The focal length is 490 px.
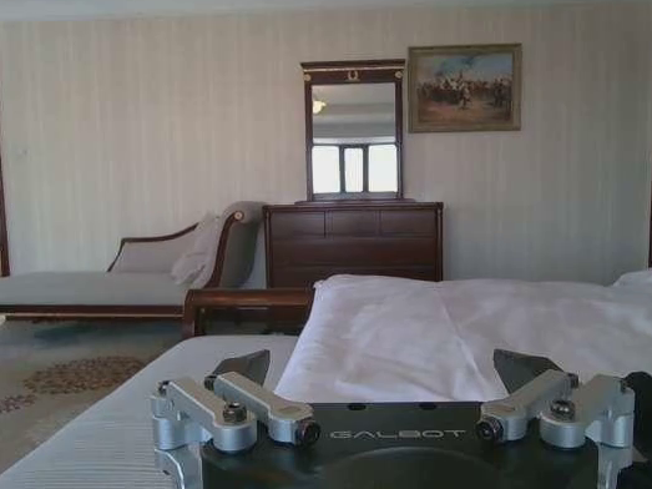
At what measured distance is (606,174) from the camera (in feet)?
11.066

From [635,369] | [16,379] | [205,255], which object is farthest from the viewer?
[205,255]

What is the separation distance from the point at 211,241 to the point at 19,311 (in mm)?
1243

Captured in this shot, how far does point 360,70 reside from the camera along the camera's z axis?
11.180 ft

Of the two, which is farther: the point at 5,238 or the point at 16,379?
the point at 5,238

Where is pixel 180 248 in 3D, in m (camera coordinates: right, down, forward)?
(-1.022, 0.032, 3.525)

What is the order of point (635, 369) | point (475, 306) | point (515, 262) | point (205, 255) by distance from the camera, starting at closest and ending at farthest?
1. point (635, 369)
2. point (475, 306)
3. point (205, 255)
4. point (515, 262)

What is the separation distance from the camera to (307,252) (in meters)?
3.148

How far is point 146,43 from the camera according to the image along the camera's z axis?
3.603m

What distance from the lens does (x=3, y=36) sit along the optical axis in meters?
3.694

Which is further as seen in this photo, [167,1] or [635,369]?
[167,1]

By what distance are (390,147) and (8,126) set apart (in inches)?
110.93

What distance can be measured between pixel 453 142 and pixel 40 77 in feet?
9.950

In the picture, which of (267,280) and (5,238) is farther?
(5,238)

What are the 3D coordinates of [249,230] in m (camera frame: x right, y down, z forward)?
(-0.479, -0.090, 3.160)

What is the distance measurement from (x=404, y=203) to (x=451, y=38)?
1.302 metres

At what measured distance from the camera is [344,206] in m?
3.108

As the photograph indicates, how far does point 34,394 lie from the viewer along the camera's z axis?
7.633 feet

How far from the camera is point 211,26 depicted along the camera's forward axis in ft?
11.653

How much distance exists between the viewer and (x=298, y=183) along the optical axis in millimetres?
3585

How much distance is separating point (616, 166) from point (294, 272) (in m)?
2.387

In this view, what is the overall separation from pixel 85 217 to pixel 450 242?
2702 mm

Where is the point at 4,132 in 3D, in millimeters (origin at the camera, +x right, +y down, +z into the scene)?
(-2366, -823, 3751)
